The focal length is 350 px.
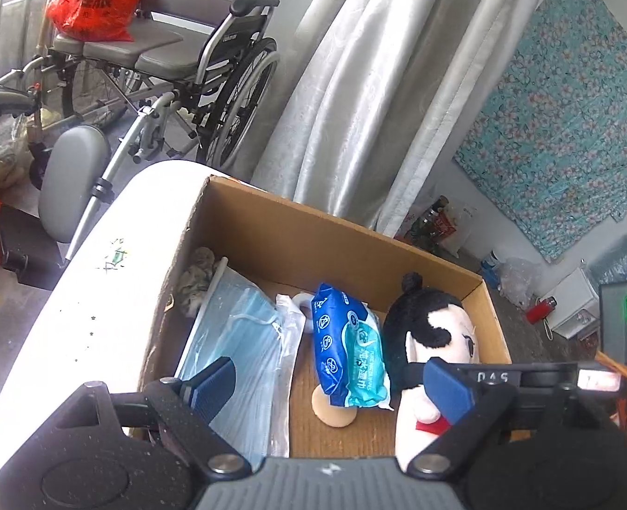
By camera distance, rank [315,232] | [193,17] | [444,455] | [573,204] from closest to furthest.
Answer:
[444,455], [315,232], [193,17], [573,204]

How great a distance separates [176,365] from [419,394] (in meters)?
0.235

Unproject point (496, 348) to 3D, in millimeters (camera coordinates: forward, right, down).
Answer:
(388, 235, 116)

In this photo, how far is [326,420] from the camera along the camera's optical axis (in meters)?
0.337

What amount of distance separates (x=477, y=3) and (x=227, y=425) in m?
0.868

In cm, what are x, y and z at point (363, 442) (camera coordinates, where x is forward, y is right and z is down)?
(33.8, 5.4, 20.4)

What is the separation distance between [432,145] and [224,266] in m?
0.629

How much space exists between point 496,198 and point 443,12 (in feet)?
3.856

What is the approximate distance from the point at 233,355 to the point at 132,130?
1.687 feet

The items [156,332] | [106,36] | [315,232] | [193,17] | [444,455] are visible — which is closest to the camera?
[444,455]

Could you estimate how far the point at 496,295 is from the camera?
1686mm

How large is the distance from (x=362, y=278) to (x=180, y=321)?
0.225 m

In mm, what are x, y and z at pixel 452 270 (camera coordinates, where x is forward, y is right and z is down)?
(431, 182, 18)

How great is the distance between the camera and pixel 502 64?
2.101ft

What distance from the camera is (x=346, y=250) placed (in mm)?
404

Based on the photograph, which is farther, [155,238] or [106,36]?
[106,36]

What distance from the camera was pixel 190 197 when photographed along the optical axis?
1.553 ft

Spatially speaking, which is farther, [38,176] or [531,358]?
[531,358]

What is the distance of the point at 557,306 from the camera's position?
1763mm

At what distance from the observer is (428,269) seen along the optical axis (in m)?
0.428

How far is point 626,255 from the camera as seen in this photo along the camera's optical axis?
4.623ft

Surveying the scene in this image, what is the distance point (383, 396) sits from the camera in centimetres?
35.0
